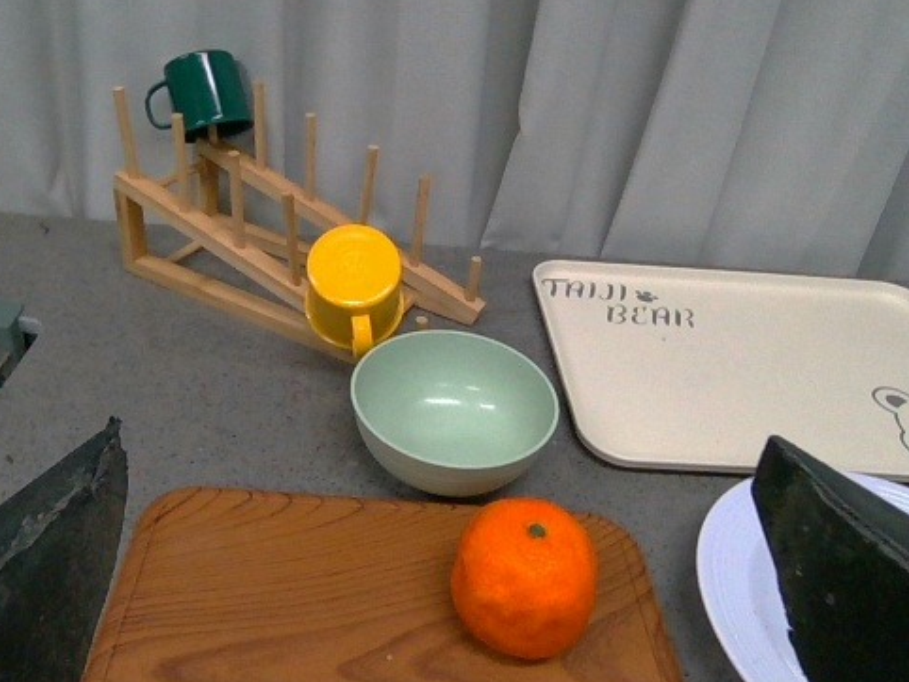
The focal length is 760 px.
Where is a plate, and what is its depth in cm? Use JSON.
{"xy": [736, 577], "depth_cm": 41.8}
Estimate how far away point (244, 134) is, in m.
0.712
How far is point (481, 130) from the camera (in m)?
0.718
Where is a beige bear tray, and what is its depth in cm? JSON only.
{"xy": [687, 364], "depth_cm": 63.5}
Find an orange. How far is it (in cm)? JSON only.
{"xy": [523, 581], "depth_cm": 35.3}
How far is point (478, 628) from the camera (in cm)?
37.3
